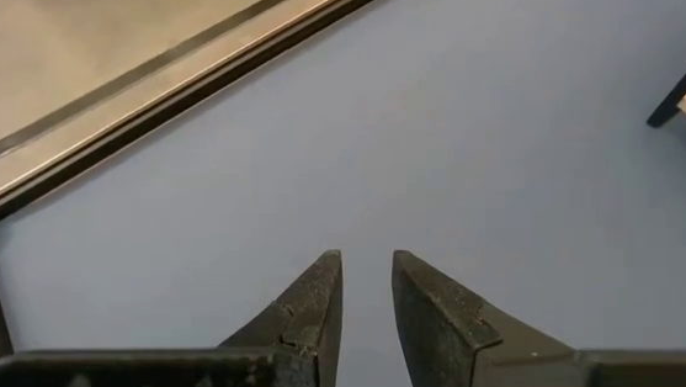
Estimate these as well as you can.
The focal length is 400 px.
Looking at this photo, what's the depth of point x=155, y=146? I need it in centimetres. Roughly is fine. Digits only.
45
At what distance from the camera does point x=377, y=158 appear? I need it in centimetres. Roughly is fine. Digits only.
42
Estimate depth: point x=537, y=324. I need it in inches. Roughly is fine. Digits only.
13
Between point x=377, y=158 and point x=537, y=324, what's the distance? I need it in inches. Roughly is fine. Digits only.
8
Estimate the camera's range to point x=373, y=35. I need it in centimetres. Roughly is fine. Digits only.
49
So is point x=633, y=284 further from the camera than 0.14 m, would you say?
Yep.
